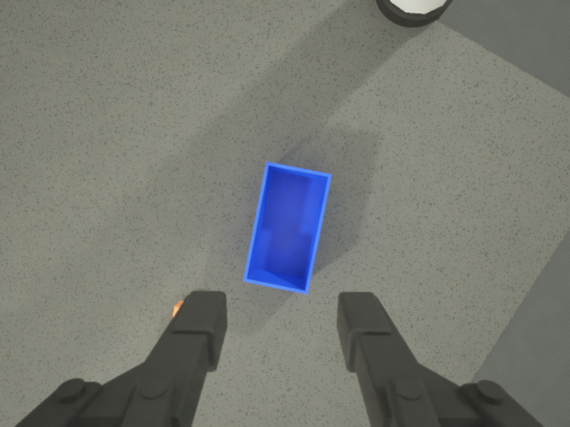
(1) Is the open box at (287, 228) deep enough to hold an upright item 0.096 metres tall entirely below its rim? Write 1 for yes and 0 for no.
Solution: 0
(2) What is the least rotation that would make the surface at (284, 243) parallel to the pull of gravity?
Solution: Approximately 90°
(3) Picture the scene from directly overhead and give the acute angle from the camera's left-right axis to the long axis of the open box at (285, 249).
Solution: Approximately 79°
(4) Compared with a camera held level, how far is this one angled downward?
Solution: Approximately 87°
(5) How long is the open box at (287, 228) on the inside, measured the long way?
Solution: Approximately 0.118 metres
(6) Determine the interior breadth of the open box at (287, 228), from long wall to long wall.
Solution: Approximately 0.061 metres
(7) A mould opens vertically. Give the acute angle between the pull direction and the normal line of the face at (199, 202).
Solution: Approximately 0°
